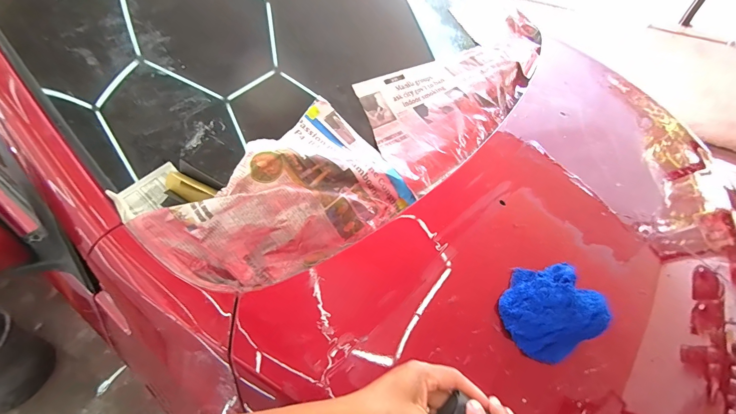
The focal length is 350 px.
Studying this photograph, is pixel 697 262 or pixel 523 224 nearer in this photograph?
pixel 523 224

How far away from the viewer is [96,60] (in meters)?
0.529

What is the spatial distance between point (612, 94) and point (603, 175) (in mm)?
451

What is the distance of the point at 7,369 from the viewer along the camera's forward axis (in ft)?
4.089

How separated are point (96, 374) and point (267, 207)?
138.8 cm

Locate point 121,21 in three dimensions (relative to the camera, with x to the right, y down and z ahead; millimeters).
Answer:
(-383, -289, 542)

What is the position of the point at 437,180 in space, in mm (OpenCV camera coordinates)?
(135, -51, 674)

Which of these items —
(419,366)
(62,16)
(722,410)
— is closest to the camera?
(419,366)

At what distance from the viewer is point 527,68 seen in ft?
3.214

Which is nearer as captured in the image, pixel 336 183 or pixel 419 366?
pixel 419 366

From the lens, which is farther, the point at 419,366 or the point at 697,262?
the point at 697,262

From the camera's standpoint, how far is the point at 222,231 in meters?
0.506

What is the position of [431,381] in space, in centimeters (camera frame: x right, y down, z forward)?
(6.5, 17.9, 35.6)

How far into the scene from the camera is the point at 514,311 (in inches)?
21.00

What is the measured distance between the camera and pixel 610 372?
1153 mm

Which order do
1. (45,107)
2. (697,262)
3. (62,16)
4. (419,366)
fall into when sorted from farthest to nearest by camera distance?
(697,262)
(62,16)
(45,107)
(419,366)

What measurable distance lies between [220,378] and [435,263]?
0.351 m

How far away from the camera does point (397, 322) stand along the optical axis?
0.507 metres

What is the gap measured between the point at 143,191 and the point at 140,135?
86mm

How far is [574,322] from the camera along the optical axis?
0.507 m

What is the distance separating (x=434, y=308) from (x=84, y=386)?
59.64 inches

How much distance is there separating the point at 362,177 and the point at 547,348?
38.6 centimetres

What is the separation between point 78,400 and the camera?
51.23 inches
